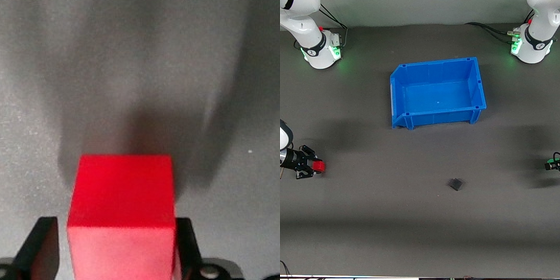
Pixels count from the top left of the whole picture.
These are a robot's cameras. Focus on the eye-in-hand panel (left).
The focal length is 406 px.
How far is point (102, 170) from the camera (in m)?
0.153
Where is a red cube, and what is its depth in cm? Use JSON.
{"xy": [121, 219], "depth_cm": 13.3}
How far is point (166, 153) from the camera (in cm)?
15.9
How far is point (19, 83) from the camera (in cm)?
14.2
